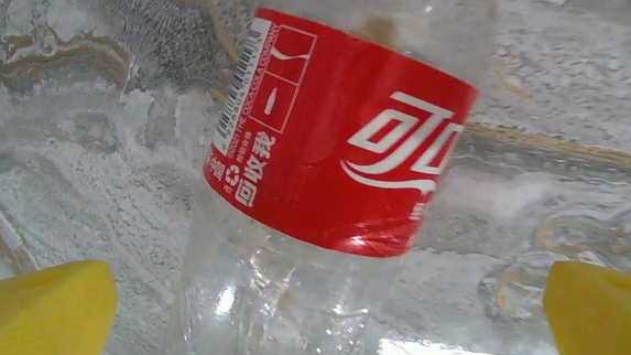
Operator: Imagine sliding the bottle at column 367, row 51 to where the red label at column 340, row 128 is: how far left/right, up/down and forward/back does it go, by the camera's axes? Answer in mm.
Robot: left: 5; down: 16; forward: 1
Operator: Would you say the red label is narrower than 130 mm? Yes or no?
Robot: Yes.
